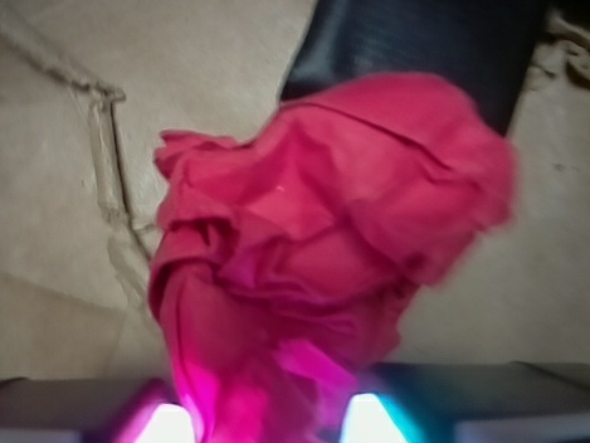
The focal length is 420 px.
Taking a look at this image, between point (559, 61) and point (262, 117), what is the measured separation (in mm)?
68

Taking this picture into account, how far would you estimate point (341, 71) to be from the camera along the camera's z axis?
0.074 metres

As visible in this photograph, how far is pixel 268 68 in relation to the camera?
9.3 centimetres

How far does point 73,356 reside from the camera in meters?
0.084

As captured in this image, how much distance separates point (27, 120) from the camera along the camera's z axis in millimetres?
87

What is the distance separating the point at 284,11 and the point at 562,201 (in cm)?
7.5

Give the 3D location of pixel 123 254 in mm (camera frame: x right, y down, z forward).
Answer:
(-37, 7, 86)

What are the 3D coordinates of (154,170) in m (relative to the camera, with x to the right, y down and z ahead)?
(-0.031, -0.011, 0.089)

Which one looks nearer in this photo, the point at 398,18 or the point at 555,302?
the point at 398,18

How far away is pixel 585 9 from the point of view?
98mm

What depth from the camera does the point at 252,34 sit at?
0.093m

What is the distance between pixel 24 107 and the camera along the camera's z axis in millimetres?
87

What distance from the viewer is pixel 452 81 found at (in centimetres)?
7.5

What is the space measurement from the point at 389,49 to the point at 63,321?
0.085 metres

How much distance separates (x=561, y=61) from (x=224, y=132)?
7.8 cm

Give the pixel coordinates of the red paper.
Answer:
(330, 263)
